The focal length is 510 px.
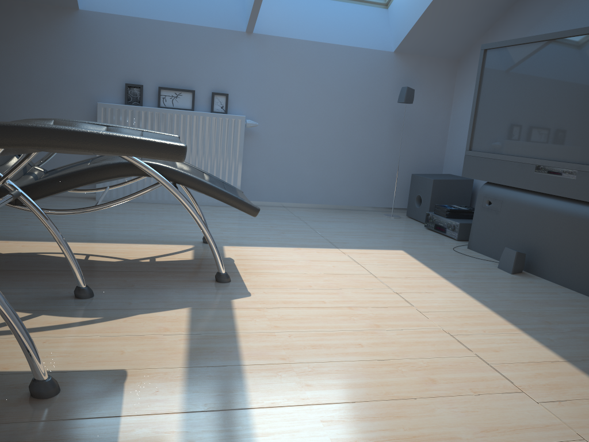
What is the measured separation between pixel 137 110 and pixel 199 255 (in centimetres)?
185

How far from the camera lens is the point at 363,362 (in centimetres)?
173

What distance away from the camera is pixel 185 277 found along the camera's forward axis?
2461 mm

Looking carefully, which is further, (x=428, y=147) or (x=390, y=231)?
(x=428, y=147)

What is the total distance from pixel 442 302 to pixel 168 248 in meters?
1.54

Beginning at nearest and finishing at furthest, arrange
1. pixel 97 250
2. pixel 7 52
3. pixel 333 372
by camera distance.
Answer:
1. pixel 333 372
2. pixel 97 250
3. pixel 7 52

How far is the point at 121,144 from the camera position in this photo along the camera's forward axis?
1.36 metres

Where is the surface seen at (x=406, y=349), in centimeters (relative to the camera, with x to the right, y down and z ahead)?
(41, 47, 188)

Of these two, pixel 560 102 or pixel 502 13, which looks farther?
pixel 502 13

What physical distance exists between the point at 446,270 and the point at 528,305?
1.94 feet

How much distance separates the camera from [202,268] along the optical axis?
2.63 meters

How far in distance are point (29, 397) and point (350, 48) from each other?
13.2ft

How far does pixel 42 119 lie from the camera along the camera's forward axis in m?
1.84

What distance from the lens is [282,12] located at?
454 centimetres

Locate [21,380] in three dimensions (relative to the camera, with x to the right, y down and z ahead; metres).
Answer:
(-0.77, 0.45, 1.44)

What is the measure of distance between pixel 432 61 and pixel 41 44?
3.41 meters

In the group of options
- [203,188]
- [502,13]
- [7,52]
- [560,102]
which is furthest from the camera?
[502,13]

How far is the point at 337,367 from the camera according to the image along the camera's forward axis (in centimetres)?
168

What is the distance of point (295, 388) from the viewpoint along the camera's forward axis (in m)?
1.53

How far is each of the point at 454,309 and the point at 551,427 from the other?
36.4 inches

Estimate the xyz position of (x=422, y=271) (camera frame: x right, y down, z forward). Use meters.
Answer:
(0.74, 0.29, 2.96)

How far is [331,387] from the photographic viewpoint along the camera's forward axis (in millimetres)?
1553

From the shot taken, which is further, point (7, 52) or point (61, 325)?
point (7, 52)
